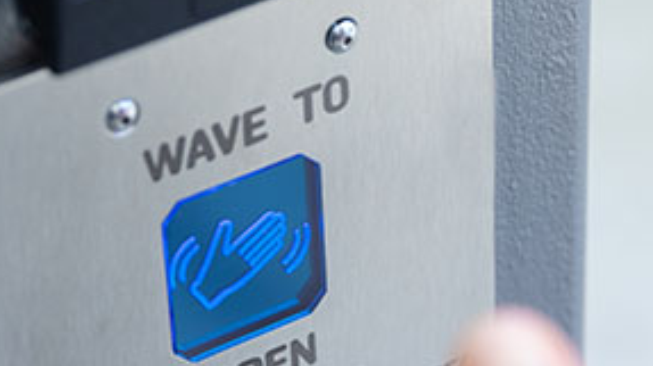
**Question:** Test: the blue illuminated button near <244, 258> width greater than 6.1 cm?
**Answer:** No.

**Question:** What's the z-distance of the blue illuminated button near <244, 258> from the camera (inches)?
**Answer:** 26.9

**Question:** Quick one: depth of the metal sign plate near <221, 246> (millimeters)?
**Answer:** 677

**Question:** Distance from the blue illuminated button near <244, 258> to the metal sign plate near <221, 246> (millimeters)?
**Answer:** 7

